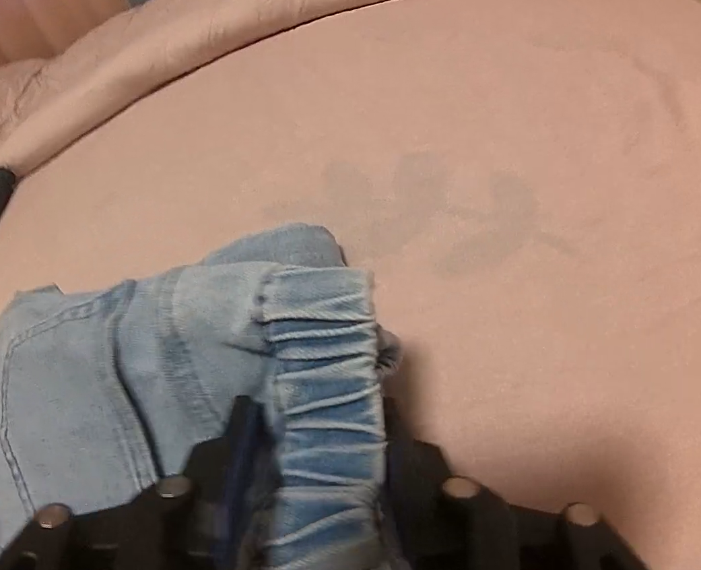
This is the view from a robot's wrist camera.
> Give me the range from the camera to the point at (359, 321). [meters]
~0.114 m
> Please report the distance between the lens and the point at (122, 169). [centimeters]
~39.3 cm
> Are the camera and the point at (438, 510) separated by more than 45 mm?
yes
